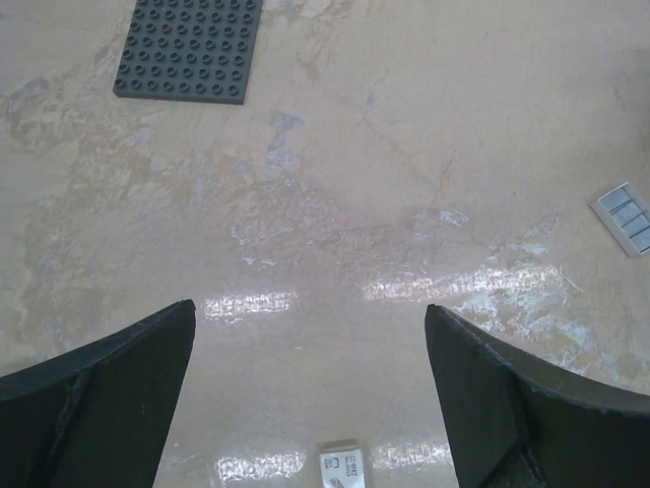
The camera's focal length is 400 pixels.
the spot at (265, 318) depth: 0.326 m
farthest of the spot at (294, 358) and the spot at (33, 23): the spot at (33, 23)
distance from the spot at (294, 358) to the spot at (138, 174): 0.220 m
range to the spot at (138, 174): 0.363 m
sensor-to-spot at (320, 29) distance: 0.387 m
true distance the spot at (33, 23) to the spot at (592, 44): 0.560 m
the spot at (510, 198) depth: 0.336 m
